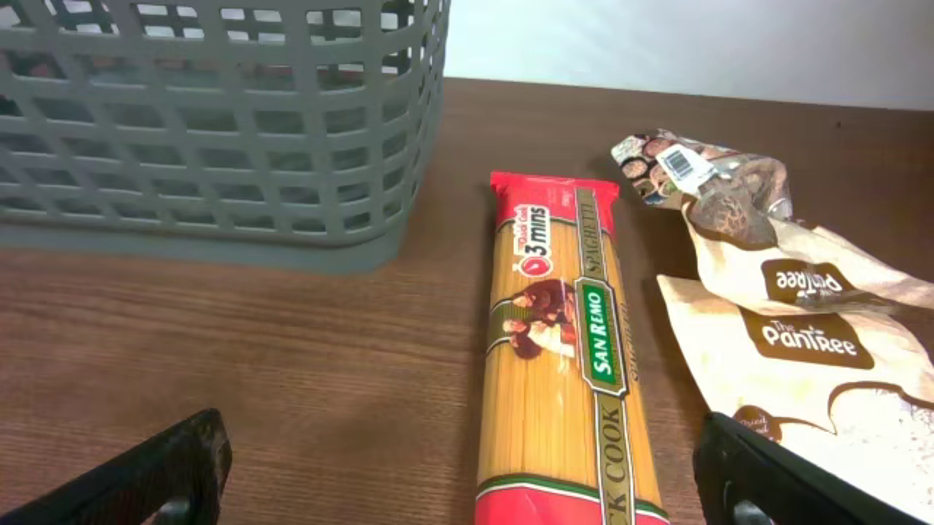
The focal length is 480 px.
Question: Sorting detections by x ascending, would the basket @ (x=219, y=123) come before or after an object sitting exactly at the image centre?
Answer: before

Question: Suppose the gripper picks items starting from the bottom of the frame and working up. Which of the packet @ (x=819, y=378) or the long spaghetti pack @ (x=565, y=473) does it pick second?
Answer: the packet

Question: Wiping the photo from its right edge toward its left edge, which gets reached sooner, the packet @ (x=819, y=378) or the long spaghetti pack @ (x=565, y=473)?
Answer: the packet

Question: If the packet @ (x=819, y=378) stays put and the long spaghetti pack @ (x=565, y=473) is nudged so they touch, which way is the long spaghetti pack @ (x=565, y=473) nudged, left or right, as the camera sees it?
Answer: right

